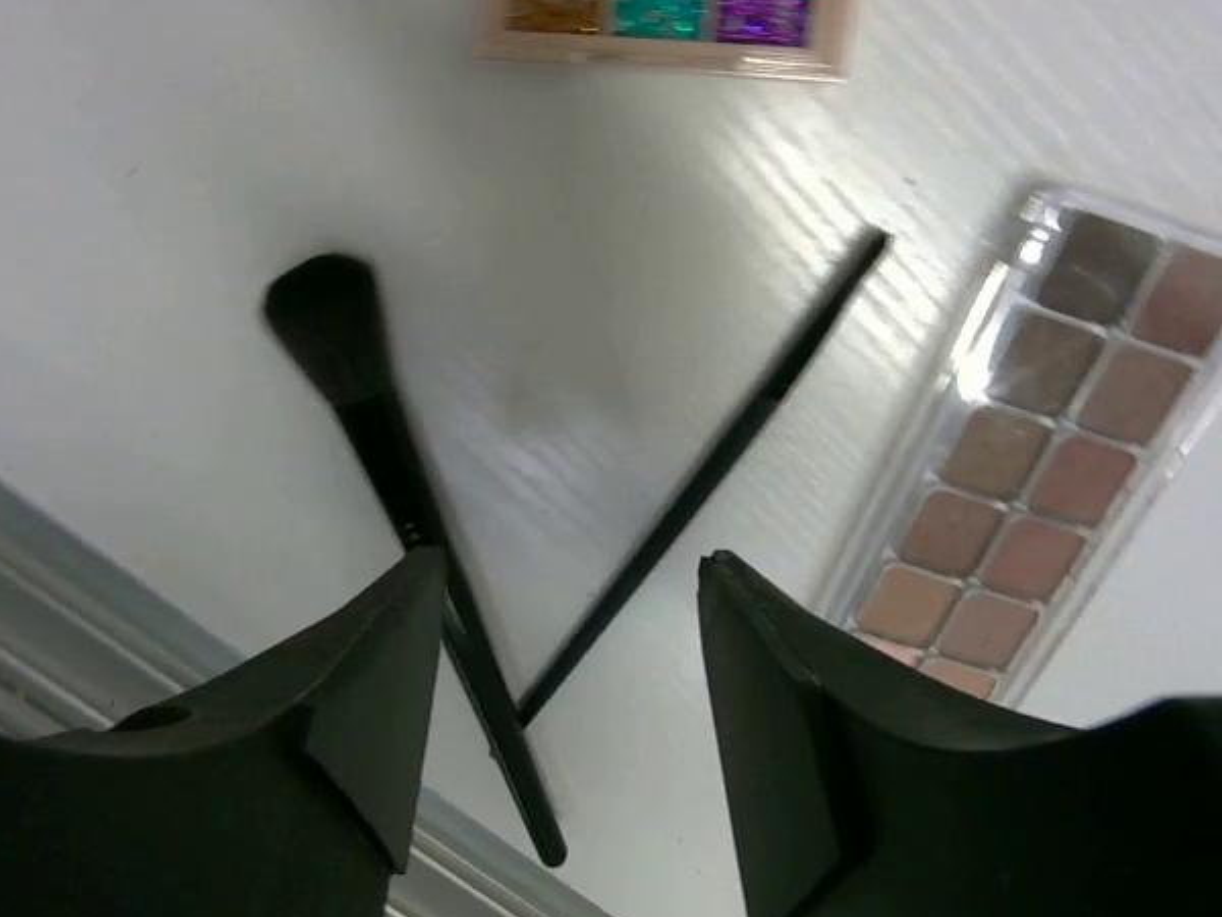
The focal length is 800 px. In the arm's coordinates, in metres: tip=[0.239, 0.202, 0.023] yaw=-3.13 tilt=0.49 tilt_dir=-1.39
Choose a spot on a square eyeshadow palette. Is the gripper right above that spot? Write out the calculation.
Square eyeshadow palette: pixel (1062, 408)
Spot straight below the gripper: (587, 472)
Error right in the picture: about 0.102 m
Error up in the picture: about 0.020 m
Picture right, in the arm's axes = (cos(yaw), sin(yaw)) = (cos(-3.13), sin(-3.13)) = (-1.000, -0.012)
Picture up, in the arm's axes = (-sin(yaw), cos(yaw)) = (0.012, -1.000)
Move = error right * picture right + error up * picture up = 0.102 * (-1.000, -0.012) + 0.020 * (0.012, -1.000) = (-0.102, -0.021) m
New position = tip + move = (0.239, 0.202) + (-0.102, -0.021) = (0.137, 0.181) m
Distance to move = sqrt((-0.102)^2 + (-0.021)^2) = 0.104 m
Lined up (within 0.02 m)? 0.104 >= 0.02, so no
